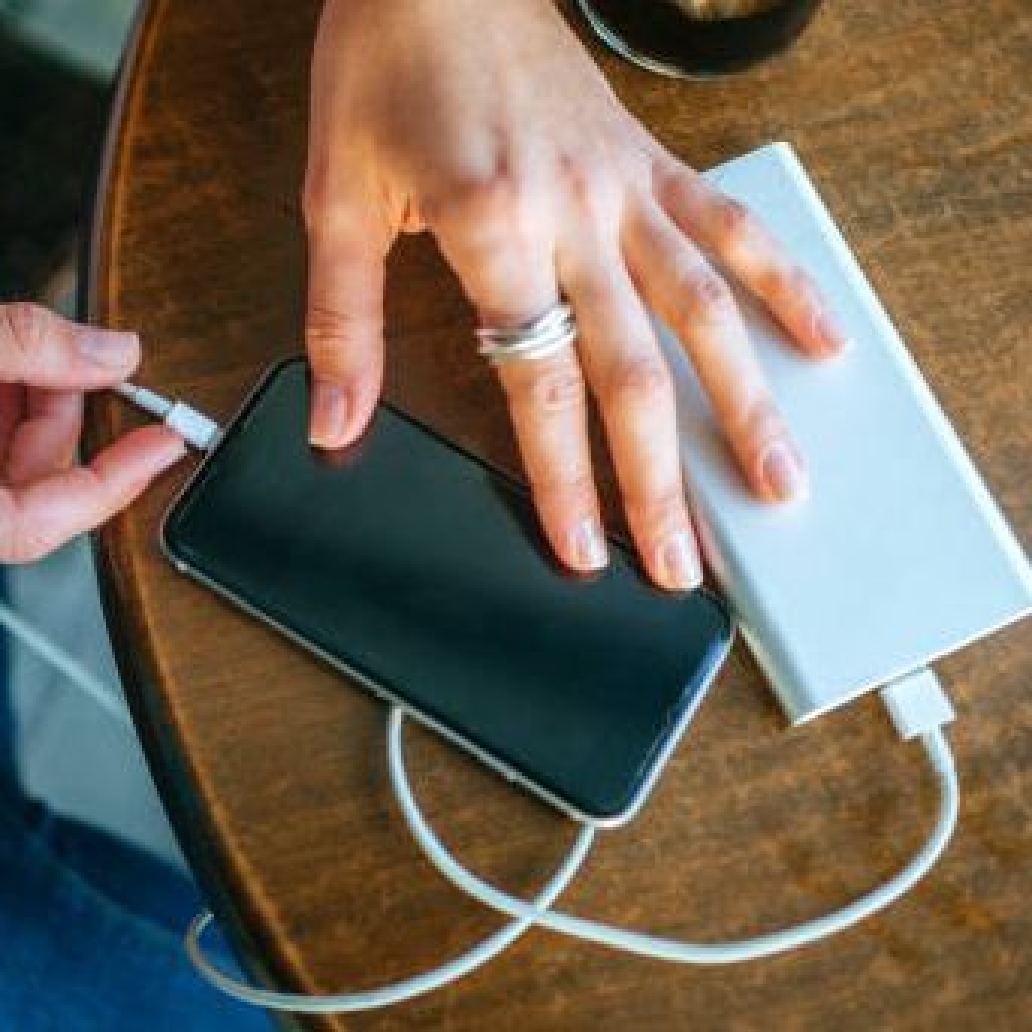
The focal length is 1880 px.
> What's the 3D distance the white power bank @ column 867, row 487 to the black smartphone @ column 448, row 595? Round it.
It comes to 11 cm.
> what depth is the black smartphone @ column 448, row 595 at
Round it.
I'd estimate 49 cm.
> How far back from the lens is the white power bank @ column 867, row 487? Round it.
Its depth is about 48 cm.
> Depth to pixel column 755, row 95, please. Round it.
54 cm.
